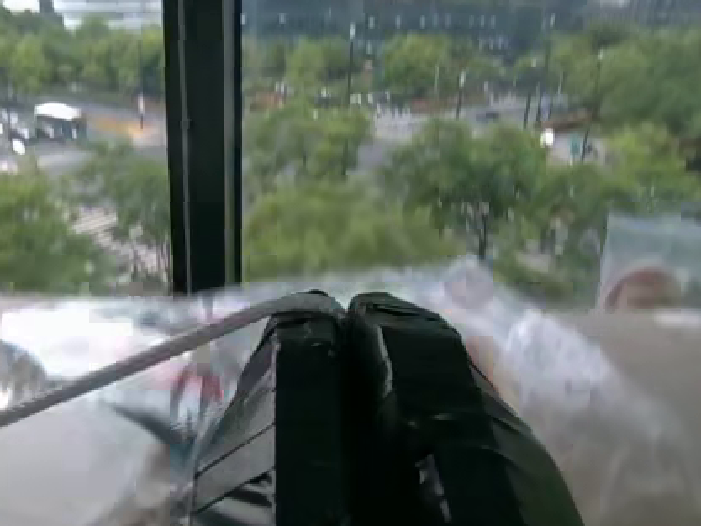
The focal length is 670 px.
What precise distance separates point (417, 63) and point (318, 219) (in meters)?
0.25

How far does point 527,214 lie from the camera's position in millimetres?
980

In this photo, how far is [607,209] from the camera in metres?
0.98

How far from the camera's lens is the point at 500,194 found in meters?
0.97

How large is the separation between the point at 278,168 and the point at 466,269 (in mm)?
446

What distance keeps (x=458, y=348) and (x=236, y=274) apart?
2.711 ft

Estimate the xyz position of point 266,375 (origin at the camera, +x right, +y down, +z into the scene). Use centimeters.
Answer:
(-0.9, 1.2, 7.2)

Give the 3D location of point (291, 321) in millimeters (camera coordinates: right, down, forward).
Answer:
(-8, 7, 85)

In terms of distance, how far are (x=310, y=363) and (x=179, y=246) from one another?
71.6 centimetres

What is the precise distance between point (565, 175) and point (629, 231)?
11.2 centimetres

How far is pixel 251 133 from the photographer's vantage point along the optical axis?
89.5 centimetres

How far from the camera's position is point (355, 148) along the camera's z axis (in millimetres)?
934

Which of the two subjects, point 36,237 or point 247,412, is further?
point 36,237

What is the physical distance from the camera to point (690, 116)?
3.136 feet

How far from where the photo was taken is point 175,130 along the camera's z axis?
0.74 metres

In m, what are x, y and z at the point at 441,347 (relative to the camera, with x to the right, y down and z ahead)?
(0.010, 0.010, 0.079)

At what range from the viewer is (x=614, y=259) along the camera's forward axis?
0.95 meters

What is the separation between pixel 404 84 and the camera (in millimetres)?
912

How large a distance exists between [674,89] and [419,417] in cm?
100.7
